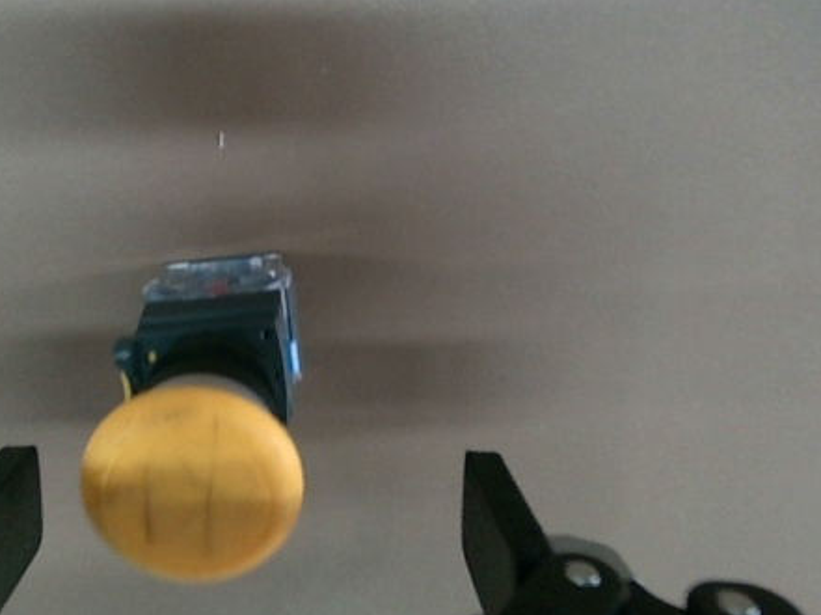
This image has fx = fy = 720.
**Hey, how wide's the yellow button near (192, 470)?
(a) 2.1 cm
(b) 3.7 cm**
b

